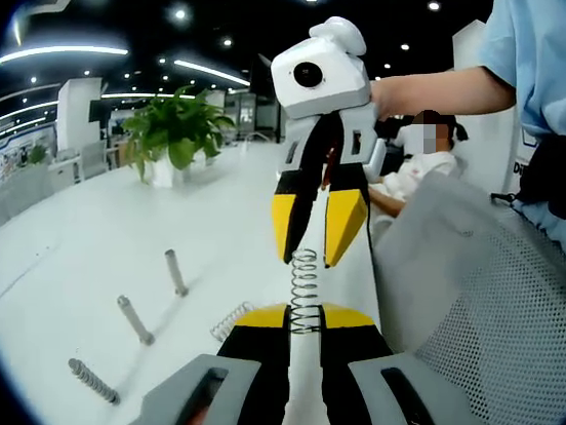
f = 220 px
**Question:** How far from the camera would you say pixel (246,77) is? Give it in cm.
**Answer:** Approx. 495.8 cm.

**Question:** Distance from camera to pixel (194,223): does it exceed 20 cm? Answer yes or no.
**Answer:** Yes.

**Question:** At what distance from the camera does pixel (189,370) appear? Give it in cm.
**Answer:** Approx. 5.1 cm.

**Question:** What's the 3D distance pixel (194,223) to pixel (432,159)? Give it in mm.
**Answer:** Approx. 973 mm.

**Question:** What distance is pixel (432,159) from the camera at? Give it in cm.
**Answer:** Approx. 79.7 cm.

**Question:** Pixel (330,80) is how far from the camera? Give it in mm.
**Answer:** Approx. 142 mm.

